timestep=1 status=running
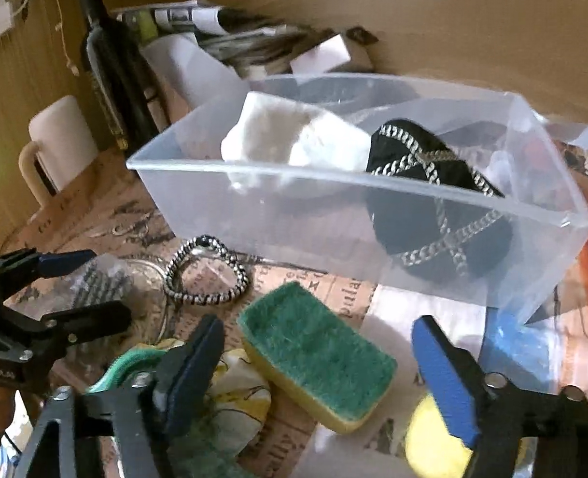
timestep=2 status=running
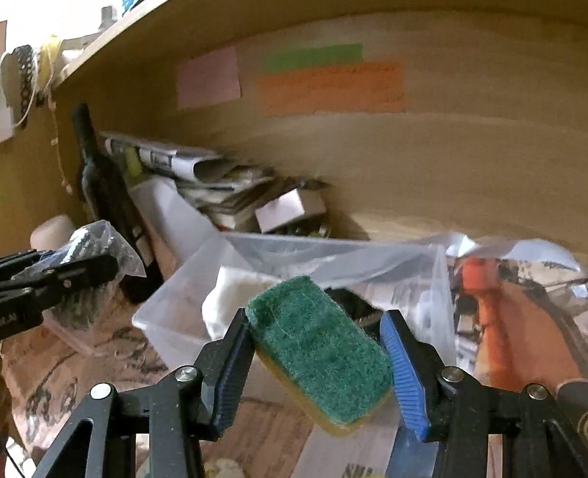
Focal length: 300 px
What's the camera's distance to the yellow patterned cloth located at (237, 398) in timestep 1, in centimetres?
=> 11.0 cm
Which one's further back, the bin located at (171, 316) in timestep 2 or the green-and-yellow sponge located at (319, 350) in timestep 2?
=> The bin
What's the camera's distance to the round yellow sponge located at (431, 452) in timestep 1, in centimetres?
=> 7.3 cm
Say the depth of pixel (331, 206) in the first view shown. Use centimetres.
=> 13.1 cm
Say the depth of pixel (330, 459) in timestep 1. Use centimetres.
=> 9.9 cm
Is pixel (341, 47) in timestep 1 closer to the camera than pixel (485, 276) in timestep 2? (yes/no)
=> Yes
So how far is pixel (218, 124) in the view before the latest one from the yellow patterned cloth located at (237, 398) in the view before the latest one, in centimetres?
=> 21.3 cm
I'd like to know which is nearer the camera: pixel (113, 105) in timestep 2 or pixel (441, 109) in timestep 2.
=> Pixel (441, 109) in timestep 2
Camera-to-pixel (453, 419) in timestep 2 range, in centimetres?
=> 5.5 cm
